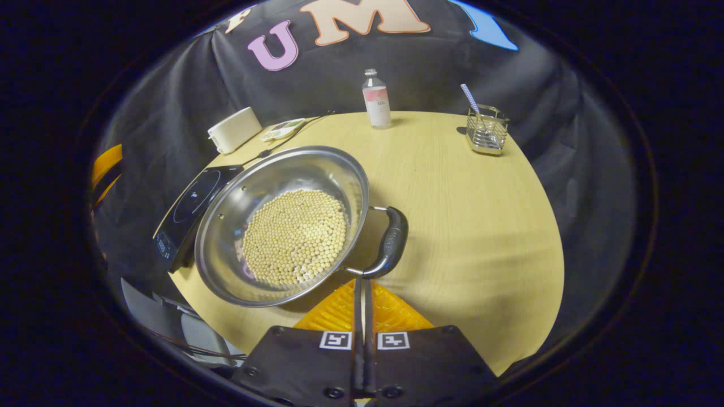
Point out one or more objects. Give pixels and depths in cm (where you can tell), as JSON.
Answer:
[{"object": "induction cooktop", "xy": [192, 209]}, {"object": "bench", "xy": [481, 226], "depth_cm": 21.9}]

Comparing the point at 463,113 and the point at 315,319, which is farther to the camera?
the point at 463,113

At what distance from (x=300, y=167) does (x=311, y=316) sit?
0.270 meters

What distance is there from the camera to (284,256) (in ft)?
0.742

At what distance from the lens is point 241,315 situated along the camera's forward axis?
17.6cm

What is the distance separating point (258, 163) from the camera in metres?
0.282

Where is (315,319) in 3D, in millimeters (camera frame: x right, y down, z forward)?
(-27, 72, 84)

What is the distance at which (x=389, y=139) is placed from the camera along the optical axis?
1.345 ft

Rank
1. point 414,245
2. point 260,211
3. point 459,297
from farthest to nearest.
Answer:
point 260,211, point 414,245, point 459,297

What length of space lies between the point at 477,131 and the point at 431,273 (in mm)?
331

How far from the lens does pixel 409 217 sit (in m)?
0.253

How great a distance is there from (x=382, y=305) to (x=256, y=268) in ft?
0.664

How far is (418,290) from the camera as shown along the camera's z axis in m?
0.182

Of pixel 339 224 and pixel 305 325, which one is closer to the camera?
pixel 305 325

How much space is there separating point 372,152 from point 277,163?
0.201 m

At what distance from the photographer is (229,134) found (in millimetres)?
529

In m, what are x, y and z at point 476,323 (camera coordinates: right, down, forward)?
(0.129, 0.149, 0.135)

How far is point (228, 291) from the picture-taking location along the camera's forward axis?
15.0 centimetres
